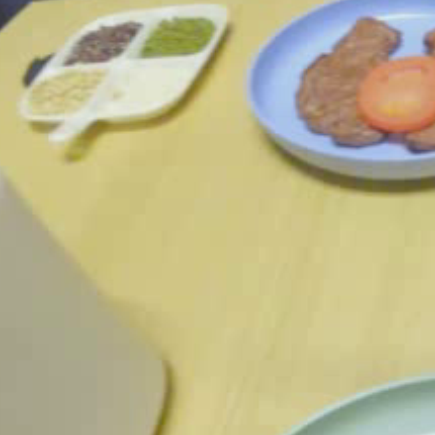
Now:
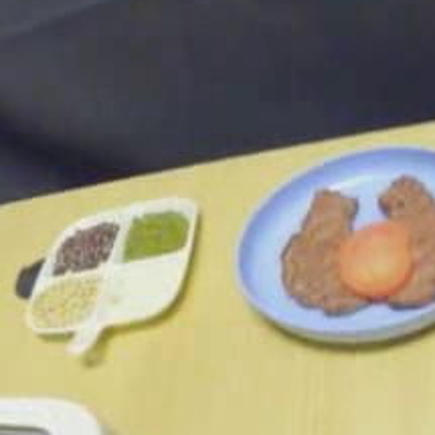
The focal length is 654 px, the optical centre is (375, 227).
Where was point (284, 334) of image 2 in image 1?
[282, 155]
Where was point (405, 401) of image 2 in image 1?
[395, 254]
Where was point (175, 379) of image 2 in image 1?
[148, 190]
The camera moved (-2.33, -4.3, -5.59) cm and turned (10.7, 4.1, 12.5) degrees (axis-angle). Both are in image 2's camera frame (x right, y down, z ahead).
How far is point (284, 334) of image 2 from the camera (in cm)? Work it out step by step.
Match in image 1: (282, 155)
Lens distortion: too large to triangulate
Estimated depth ≈ 44.9 cm
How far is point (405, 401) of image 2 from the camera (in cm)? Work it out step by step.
Match in image 1: (395, 254)
Lens distortion: too large to triangulate
Estimated depth ≈ 38.4 cm
